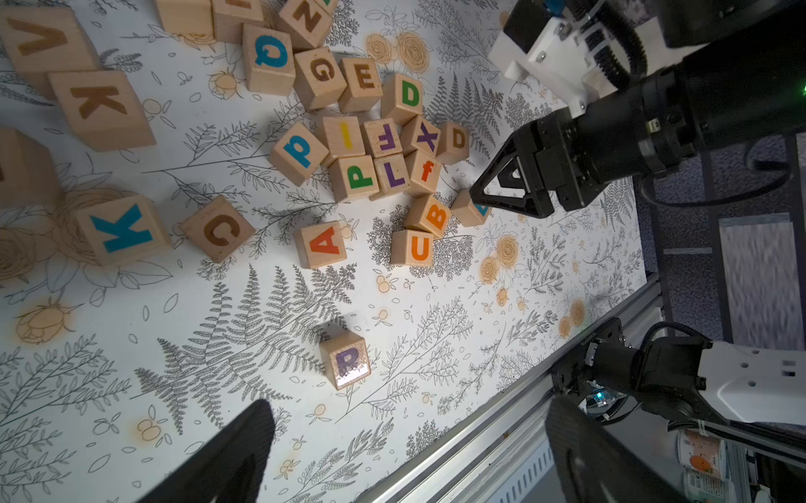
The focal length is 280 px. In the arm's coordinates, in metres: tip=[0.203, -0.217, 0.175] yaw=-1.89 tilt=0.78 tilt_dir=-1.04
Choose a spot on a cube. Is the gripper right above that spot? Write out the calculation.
Cube: pixel (216, 227)
Where the gripper would land: (300, 332)
Offset right in the image ≈ -0.058 m
Offset up in the image ≈ 0.070 m
Image right, in the arm's axes = (cos(yaw), sin(yaw)) = (cos(-1.89), sin(-1.89)) = (-0.314, -0.949)
Image up, in the arm's axes = (-sin(yaw), cos(yaw)) = (0.949, -0.314)
Move = offset right * image right + offset up * image up = -0.058 * (-0.314, -0.949) + 0.070 * (0.949, -0.314) = (0.085, 0.033) m
New position = tip + move = (0.203, -0.217) + (0.085, 0.033) = (0.288, -0.184) m
Distance to move = sqrt(0.085^2 + 0.033^2) = 0.091 m
Lined up (within 0.02 m)? 0.091 >= 0.02, so no
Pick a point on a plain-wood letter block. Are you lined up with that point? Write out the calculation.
Plain-wood letter block: pixel (99, 102)
Where the gripper would land: (300, 332)
Offset right in the image ≈ -0.114 m
Offset up in the image ≈ 0.130 m
Image right, in the arm's axes = (cos(yaw), sin(yaw)) = (cos(-1.89), sin(-1.89)) = (-0.314, -0.949)
Image up, in the arm's axes = (-sin(yaw), cos(yaw)) = (0.949, -0.314)
Move = offset right * image right + offset up * image up = -0.114 * (-0.314, -0.949) + 0.130 * (0.949, -0.314) = (0.159, 0.067) m
New position = tip + move = (0.203, -0.217) + (0.159, 0.067) = (0.362, -0.150) m
Distance to move = sqrt(0.159^2 + 0.067^2) = 0.173 m
Lined up (within 0.02 m)? 0.173 >= 0.02, so no
